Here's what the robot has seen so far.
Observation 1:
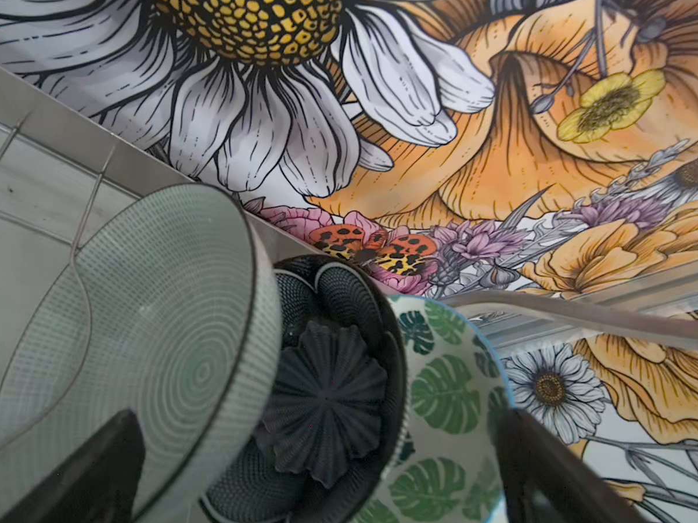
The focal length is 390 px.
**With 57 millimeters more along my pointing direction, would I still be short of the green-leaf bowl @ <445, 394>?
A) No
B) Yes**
B) Yes

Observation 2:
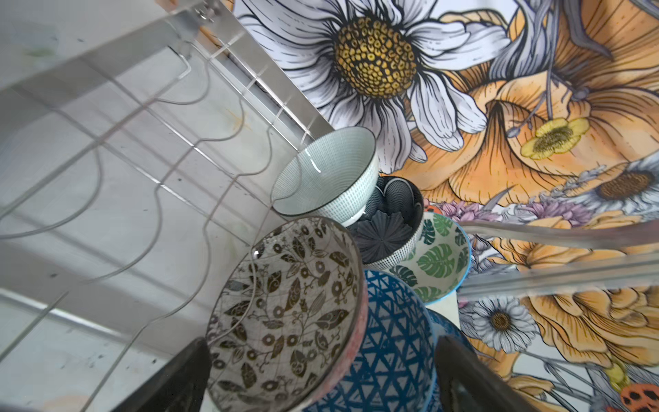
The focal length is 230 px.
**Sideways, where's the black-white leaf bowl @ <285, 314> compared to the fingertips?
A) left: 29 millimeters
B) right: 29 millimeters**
A) left: 29 millimeters

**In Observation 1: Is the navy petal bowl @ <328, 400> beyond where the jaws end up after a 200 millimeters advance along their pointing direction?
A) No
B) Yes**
A) No

